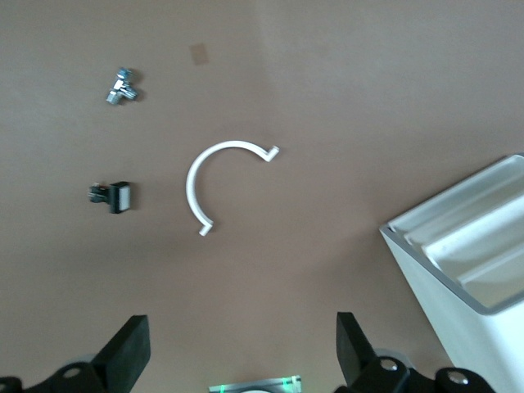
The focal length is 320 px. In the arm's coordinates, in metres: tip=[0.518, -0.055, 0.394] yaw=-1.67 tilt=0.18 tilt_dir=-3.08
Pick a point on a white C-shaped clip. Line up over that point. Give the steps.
White C-shaped clip: pixel (266, 155)
Spot straight below the gripper: (251, 174)
Gap right in the image ≈ 0.027 m
Gap up in the image ≈ 0.034 m
Image right, in the arm's axes = (cos(yaw), sin(yaw)) = (cos(-1.67), sin(-1.67)) = (-0.099, -0.995)
Image up, in the arm's axes = (-sin(yaw), cos(yaw)) = (0.995, -0.099)
Move = gap right × image right + gap up × image up = 0.027 × (-0.099, -0.995) + 0.034 × (0.995, -0.099) = (0.031, -0.030) m
Target = tip + move = (0.518, -0.055) + (0.031, -0.030) = (0.549, -0.085) m
Length of the move = √(0.031² + (-0.030)²) = 0.043 m
Lined up to begin with (within 0.02 m)? 0.043 ≥ 0.02, so no
